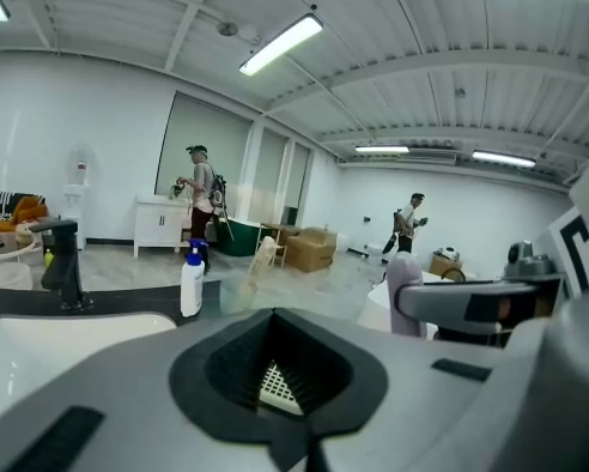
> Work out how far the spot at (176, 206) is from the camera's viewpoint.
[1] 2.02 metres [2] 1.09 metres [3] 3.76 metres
1
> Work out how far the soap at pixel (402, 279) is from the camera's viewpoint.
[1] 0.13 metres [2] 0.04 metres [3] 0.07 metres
1
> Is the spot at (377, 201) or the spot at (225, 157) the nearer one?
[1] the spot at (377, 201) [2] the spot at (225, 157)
2
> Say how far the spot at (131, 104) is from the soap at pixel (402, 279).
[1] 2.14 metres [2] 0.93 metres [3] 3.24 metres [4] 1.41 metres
3
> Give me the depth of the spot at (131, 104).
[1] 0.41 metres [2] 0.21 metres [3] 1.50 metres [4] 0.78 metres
3
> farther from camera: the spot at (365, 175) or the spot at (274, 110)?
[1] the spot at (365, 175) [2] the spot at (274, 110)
1
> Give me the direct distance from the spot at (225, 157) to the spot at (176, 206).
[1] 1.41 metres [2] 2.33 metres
1
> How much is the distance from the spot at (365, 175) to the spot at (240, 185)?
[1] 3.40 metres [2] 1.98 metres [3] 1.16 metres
1
